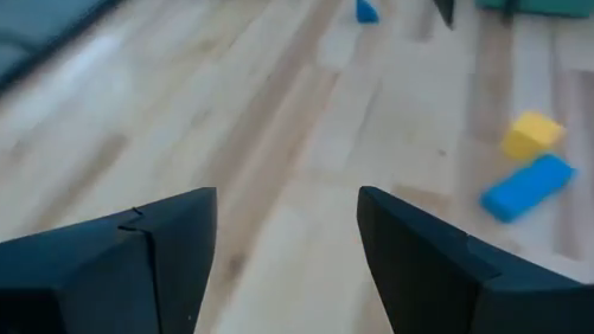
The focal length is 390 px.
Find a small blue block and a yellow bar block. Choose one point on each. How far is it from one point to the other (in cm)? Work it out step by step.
Small blue block: pixel (541, 178), depth ≈ 30.9 cm
Yellow bar block: pixel (536, 133), depth ≈ 32.1 cm
Offset across the image ≈ 3.7 cm
Depth offset = 32.1 - 30.9 = 1.2 cm
Distance = √(offset across the image² + depth offset²) = √(3.7² + 1.2²) = 3.9 cm
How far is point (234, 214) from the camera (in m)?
0.335
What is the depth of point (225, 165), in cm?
37.5
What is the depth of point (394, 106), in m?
0.405
